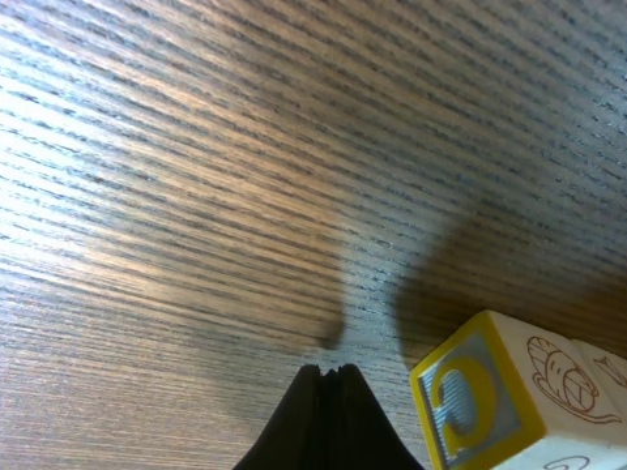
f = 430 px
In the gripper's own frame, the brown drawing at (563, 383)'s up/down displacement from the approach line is six millimetres up.
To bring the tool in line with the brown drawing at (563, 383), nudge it right.
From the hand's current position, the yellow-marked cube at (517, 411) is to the right.
